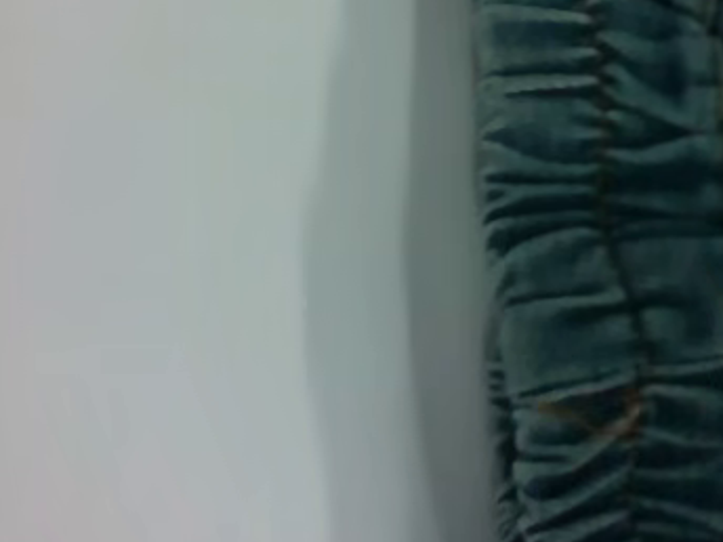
The point at x=553, y=217 has a depth from the camera of 0.20m.
Measured from the camera, the point at x=179, y=507 is 0.19m away.
The image puts the point at x=396, y=78 at a depth of 0.21m.
The distance from the camera to the point at x=450, y=509 comes out to 0.20m.
The point at x=423, y=412 has a depth from the camera of 0.20m.
By my estimate, the point at x=295, y=318 is 0.20m from the camera.
The point at x=545, y=509 lies at roughly 0.19m from the camera.
